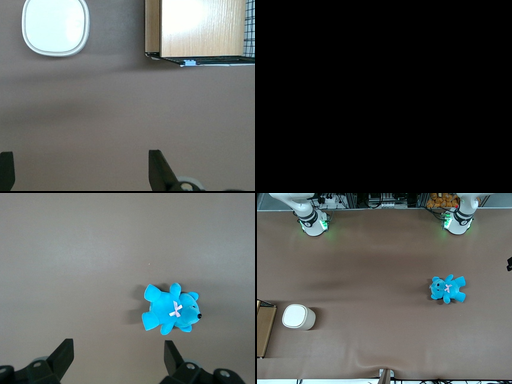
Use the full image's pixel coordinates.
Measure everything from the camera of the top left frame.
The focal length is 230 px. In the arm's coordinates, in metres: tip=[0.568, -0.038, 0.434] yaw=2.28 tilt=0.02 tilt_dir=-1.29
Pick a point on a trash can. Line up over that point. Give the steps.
Trash can: pixel (55, 22)
Spot straight below the gripper: (98, 70)
Offset right in the picture ≈ -0.077 m
Offset up in the picture ≈ 0.113 m
Picture right, in the arm's axes = (cos(yaw), sin(yaw)) = (cos(2.28), sin(2.28)) = (-0.651, 0.759)
Picture up, in the arm's axes = (-sin(yaw), cos(yaw)) = (-0.759, -0.651)
Move = offset right × picture right + offset up × picture up = -0.077 × (-0.651, 0.759) + 0.113 × (-0.759, -0.651) = (-0.036, -0.132) m
New position = tip + move = (0.568, -0.038) + (-0.036, -0.132) = (0.532, -0.170) m
Length of the move = √((-0.036)² + (-0.132)²) = 0.137 m
Lined up to begin with (within 0.02 m)? 0.137 ≥ 0.02, so no
